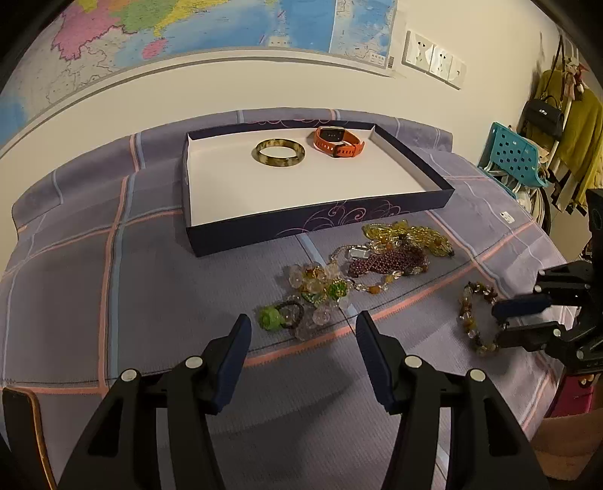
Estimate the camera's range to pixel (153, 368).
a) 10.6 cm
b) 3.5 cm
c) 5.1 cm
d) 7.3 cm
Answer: a
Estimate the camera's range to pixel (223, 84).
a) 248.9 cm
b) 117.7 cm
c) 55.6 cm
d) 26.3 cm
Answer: d
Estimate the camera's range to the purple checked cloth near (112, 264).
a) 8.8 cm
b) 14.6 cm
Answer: b
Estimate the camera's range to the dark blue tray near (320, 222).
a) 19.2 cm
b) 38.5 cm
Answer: a
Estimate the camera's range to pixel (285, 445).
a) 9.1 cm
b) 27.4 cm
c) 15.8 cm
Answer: a
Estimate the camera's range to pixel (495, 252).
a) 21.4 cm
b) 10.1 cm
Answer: a
